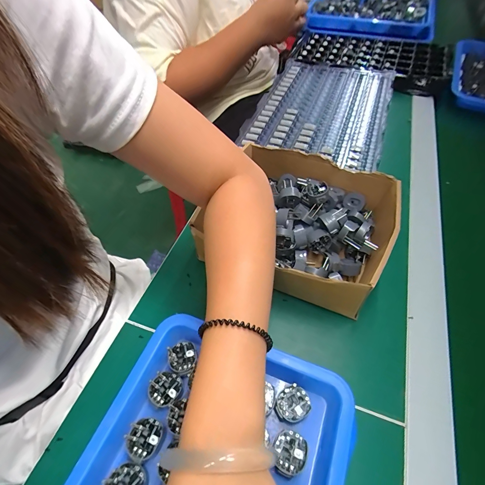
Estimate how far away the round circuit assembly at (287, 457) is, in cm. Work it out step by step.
Edges: (289, 430), (289, 478)
Actual span ≈ 3.6 cm
Apparent span = 478 - 430 = 48 px
Focal length ≈ 280 px
Depth = focal length * actual span / apparent span = 280 * 3.6 / 48 = 21.0 cm
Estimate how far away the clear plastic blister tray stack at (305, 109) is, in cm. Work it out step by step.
Edges: (241, 128), (380, 155)
Actual span ≈ 26.8 cm
Apparent span = sqrt((380 - 241)^2 + (155 - 128)^2) = 142 px
Depth = focal length * actual span / apparent span = 280 * 26.8 / 142 = 52.8 cm
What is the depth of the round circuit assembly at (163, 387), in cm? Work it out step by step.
Edges: (165, 370), (165, 407)
Actual span ≈ 3.1 cm
Apparent span = 407 - 370 = 37 px
Depth = focal length * actual span / apparent span = 280 * 3.1 / 37 = 23.5 cm
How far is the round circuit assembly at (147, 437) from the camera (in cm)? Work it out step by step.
Edges: (142, 418), (142, 463)
Actual span ≈ 3.5 cm
Apparent span = 463 - 418 = 45 px
Depth = focal length * actual span / apparent span = 280 * 3.5 / 45 = 21.8 cm
